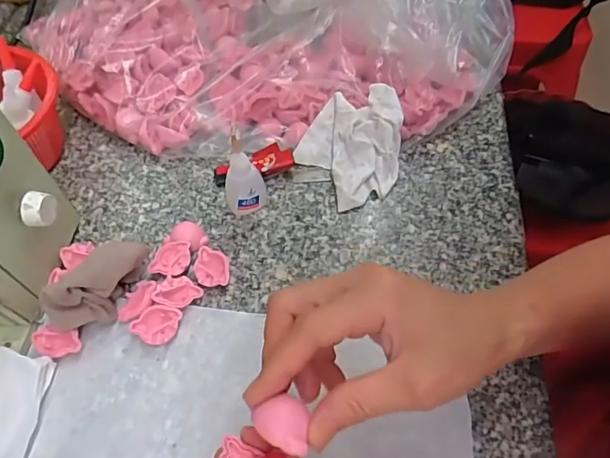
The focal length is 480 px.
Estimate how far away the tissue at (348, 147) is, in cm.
44.6
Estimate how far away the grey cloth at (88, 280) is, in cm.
37.1
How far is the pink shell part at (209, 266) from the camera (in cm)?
39.5
